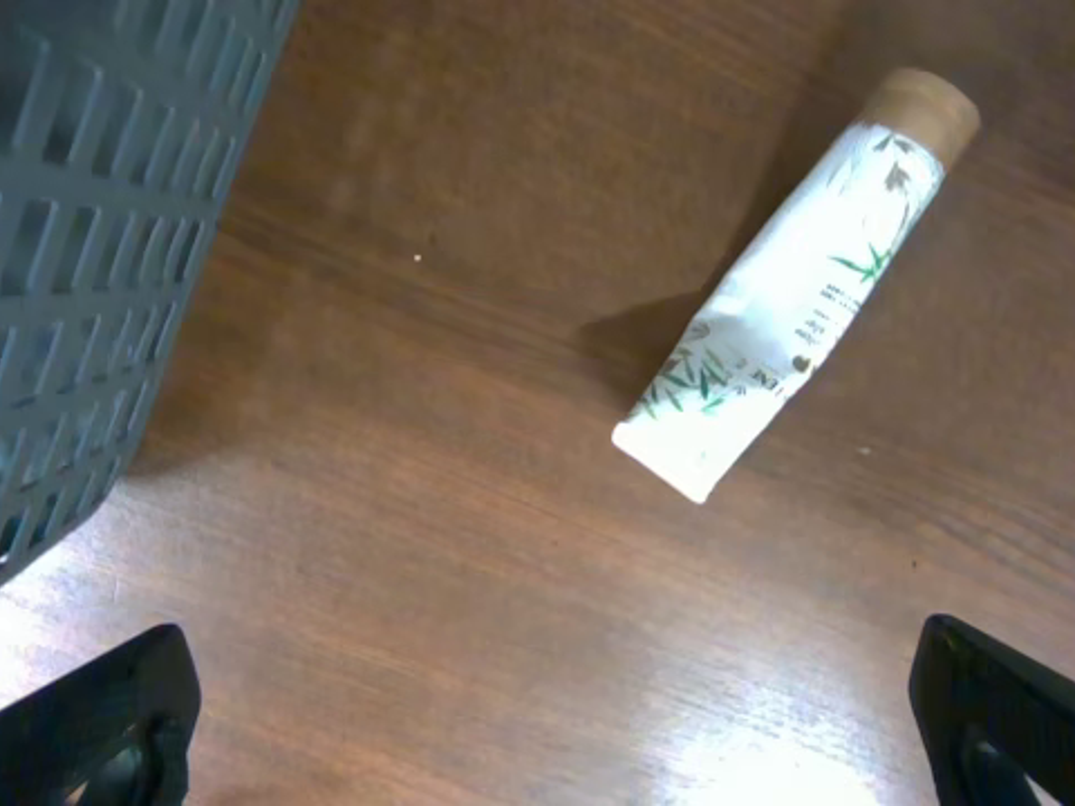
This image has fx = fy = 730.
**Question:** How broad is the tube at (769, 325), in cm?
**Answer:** Approx. 5.9 cm

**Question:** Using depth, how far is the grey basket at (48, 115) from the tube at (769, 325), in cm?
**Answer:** Approx. 27.5 cm

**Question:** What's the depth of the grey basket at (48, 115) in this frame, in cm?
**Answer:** Approx. 17.8 cm

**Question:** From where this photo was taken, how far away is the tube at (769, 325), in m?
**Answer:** Approx. 0.335 m

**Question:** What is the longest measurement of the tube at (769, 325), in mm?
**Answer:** Approx. 208 mm

